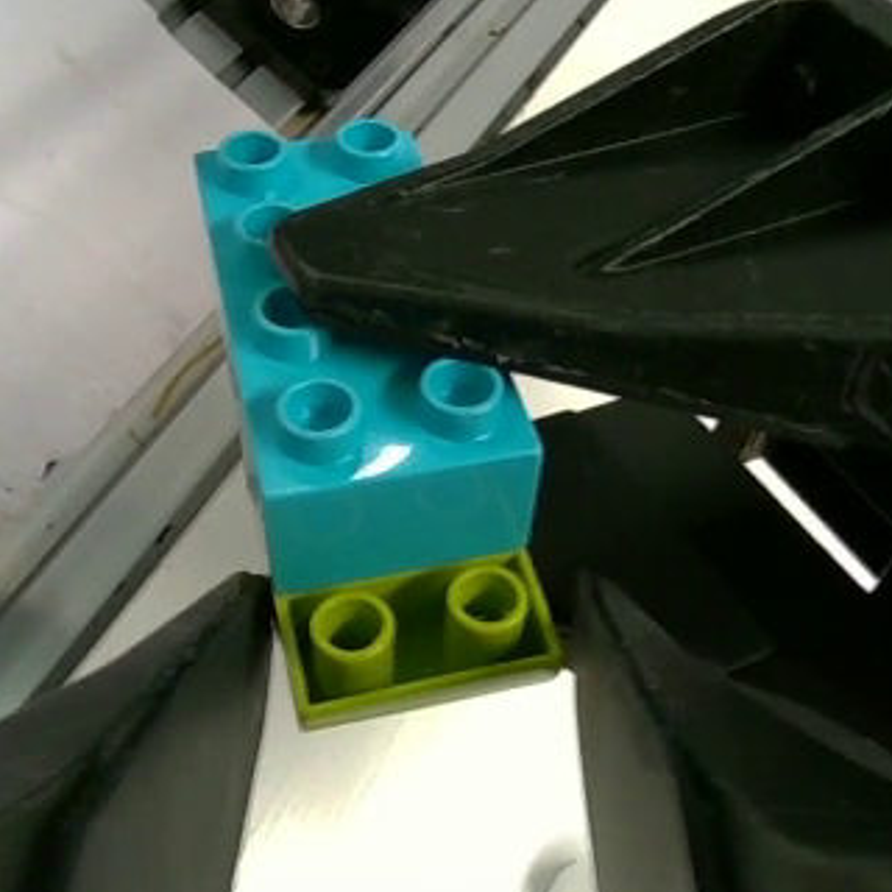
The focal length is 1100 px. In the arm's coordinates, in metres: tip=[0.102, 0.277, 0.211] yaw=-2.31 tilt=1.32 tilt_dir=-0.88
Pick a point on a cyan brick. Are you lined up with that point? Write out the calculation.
Cyan brick: pixel (369, 400)
Spot straight below the gripper: (420, 603)
Error right in the image: about -0.021 m
Error up in the image: about 0.014 m
Image right, in the arm's axes = (cos(yaw), sin(yaw)) = (cos(-2.31), sin(-2.31)) = (-0.674, -0.739)
Image up, in the arm's axes = (-sin(yaw), cos(yaw)) = (0.739, -0.674)
Move = error right * image right + error up * image up = -0.021 * (-0.674, -0.739) + 0.014 * (0.739, -0.674) = (0.025, 0.006) m
Goal = tip + move = (0.102, 0.277) + (0.025, 0.006) = (0.127, 0.283) m
Length of the move = sqrt(0.025^2 + 0.006^2) = 0.026 m
Lined up (within 0.02 m)? 0.026 >= 0.02, so no
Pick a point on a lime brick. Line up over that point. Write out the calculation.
Lime brick: pixel (411, 625)
Spot straight below the gripper: (420, 603)
Error right in the image: about -0.008 m
Error up in the image: about -0.007 m
Image right, in the arm's axes = (cos(yaw), sin(yaw)) = (cos(-2.31), sin(-2.31)) = (-0.674, -0.739)
Image up, in the arm's axes = (-sin(yaw), cos(yaw)) = (0.739, -0.674)
Move = error right * image right + error up * image up = -0.008 * (-0.674, -0.739) + (-0.007) * (0.739, -0.674) = (0.000, 0.011) m
Goal = tip + move = (0.102, 0.277) + (0.000, 0.011) = (0.102, 0.288) m
Length of the move = sqrt(0.000^2 + 0.011^2) = 0.011 m
Lined up before the move (within 0.02 m)? 0.011 < 0.02, so yes
